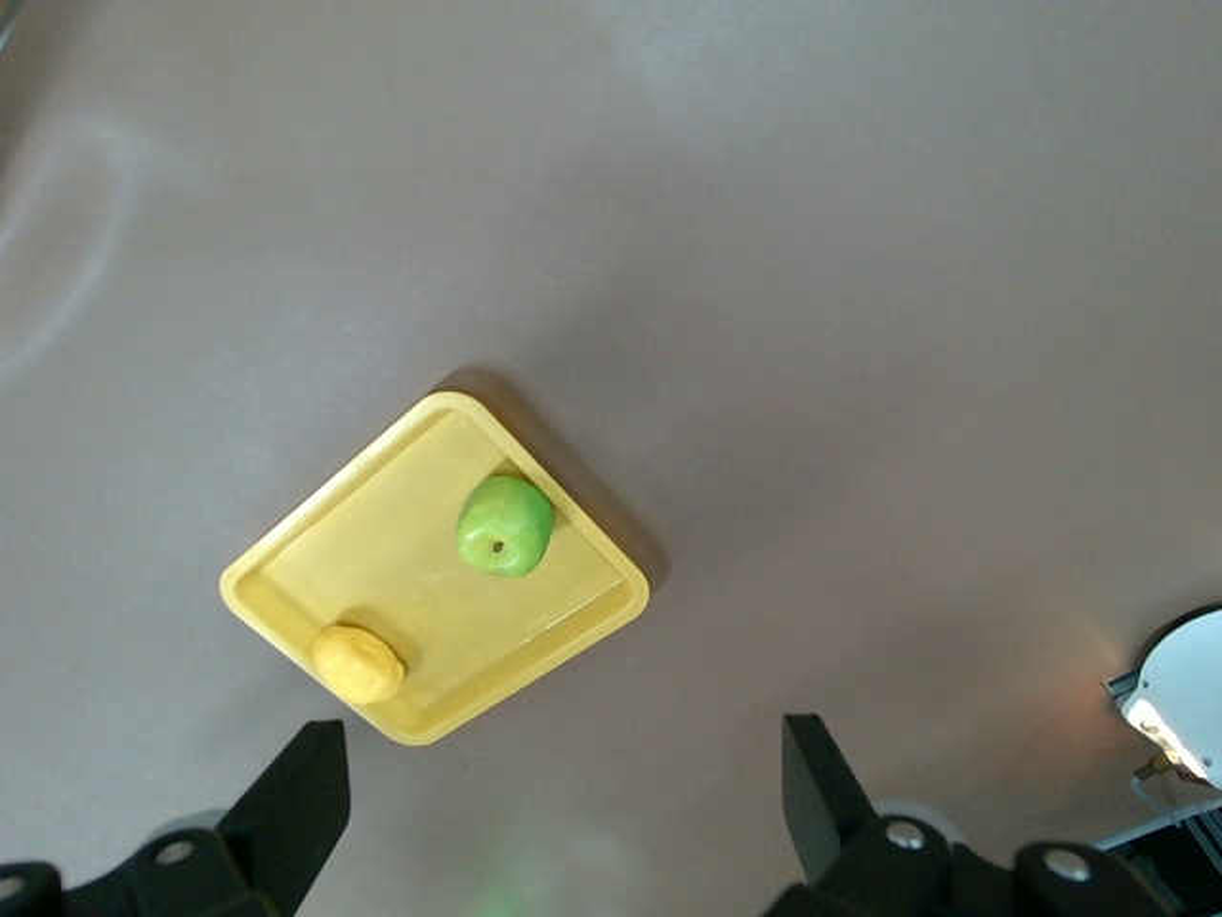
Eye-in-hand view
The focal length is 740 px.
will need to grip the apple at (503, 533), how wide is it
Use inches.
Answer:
approx. 2.8 inches
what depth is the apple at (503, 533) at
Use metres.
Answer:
approx. 0.580 metres
